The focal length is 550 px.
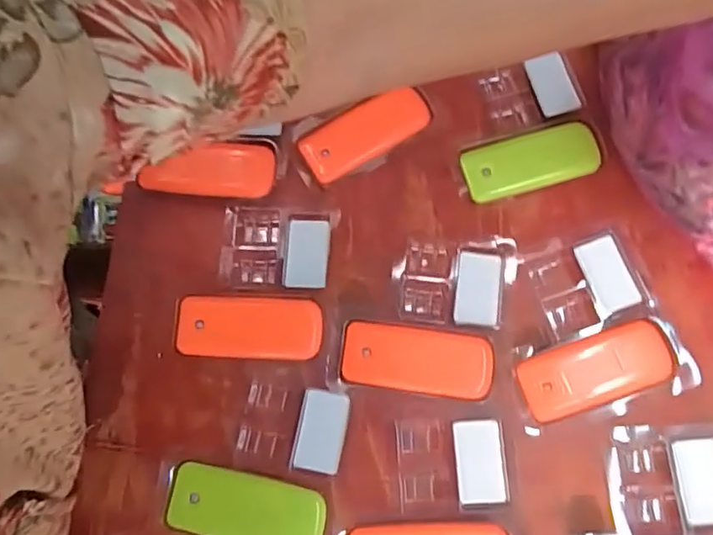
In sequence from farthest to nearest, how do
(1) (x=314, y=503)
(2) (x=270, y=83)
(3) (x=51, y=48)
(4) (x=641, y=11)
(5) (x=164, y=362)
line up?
(5) (x=164, y=362) → (1) (x=314, y=503) → (4) (x=641, y=11) → (2) (x=270, y=83) → (3) (x=51, y=48)

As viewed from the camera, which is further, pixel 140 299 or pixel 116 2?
pixel 140 299

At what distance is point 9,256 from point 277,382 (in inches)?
9.92

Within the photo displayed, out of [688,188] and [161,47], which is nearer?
[161,47]

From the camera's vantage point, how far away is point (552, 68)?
0.46 meters

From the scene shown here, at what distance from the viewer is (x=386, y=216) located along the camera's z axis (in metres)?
0.43

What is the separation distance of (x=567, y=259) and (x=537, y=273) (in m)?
0.03

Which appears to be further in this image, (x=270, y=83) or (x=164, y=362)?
(x=164, y=362)

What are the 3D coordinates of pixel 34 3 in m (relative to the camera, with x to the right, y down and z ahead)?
(-0.100, -0.082, 0.167)

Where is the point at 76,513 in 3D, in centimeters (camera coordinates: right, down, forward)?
(-19.6, 17.3, 37.8)

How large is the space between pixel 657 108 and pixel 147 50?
339 millimetres

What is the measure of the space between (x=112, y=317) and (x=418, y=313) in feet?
0.77

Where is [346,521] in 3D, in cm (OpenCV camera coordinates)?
(-0.7, 17.6, 37.8)

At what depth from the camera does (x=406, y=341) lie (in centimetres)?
39.8

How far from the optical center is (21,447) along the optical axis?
266mm

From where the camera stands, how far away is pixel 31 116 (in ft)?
0.57

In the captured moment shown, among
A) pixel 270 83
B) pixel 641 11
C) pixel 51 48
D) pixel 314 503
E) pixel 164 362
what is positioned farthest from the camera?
pixel 164 362

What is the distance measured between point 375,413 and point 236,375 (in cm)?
10.6

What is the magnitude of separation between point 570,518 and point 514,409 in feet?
0.26

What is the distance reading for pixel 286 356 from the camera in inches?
15.36

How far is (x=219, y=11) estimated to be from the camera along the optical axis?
194 millimetres

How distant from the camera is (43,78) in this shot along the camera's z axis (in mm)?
170

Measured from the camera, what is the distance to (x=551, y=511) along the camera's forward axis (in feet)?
1.23
